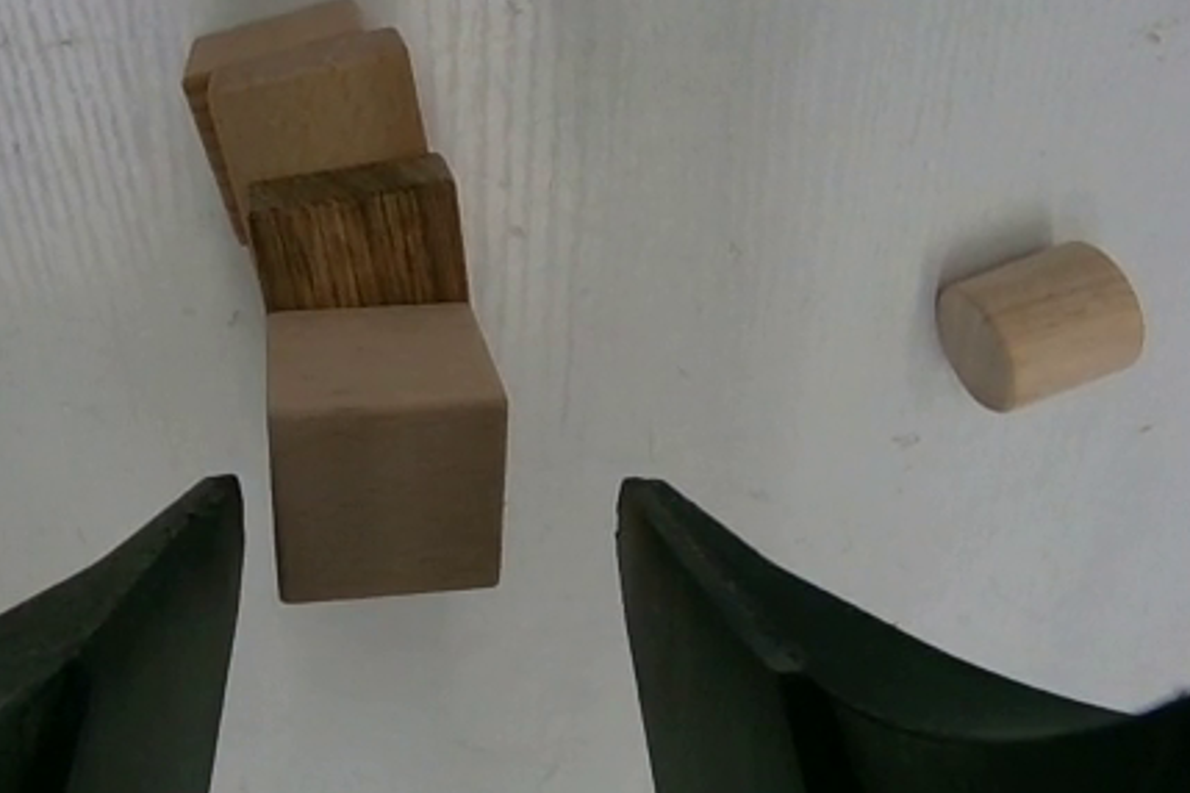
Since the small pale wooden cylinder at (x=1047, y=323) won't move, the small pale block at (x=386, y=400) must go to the right in the image to meet it.
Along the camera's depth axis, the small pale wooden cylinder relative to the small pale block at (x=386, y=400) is farther.
